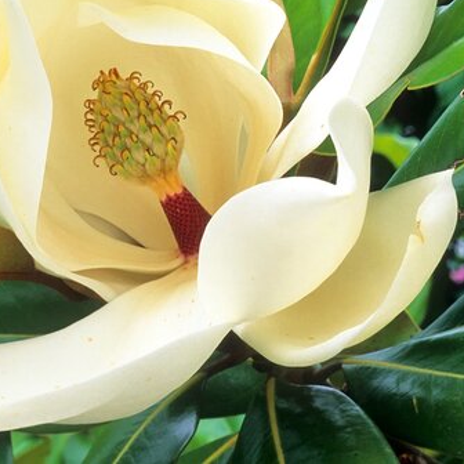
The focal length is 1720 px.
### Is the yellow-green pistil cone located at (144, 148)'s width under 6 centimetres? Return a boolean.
True

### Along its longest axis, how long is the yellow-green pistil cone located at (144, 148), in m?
Roughly 0.07 metres at its longest.

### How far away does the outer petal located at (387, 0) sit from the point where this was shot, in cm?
About 47 centimetres.

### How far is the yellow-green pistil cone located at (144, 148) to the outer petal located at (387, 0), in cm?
That's roughly 11 centimetres.

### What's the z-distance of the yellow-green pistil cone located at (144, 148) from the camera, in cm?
The depth is 54 centimetres.

